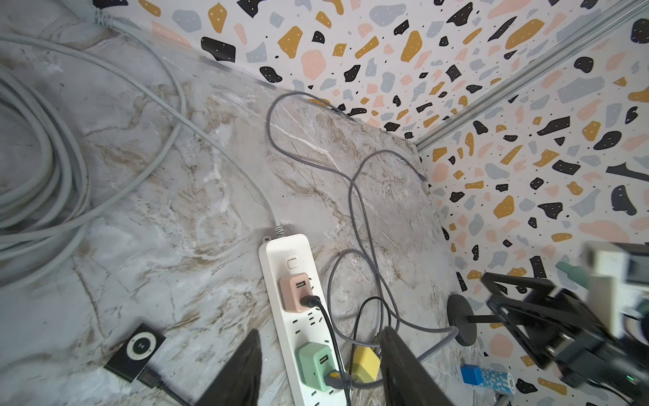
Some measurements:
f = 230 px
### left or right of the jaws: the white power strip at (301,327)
left

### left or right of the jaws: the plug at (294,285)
left

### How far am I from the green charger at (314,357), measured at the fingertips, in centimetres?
20.2 centimetres

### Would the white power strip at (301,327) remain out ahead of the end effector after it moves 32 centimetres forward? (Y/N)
N

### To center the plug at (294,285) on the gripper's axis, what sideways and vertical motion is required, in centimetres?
left: 3.1 centimetres, down: 10.7 centimetres

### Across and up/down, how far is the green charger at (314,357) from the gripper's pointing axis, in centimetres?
left: 0.7 centimetres, down: 17.4 centimetres

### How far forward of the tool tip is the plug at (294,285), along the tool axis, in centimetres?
14.1 centimetres

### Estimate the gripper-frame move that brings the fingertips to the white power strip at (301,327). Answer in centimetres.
left: 2.6 centimetres, down: 17.8 centimetres, forward: 14.3 centimetres

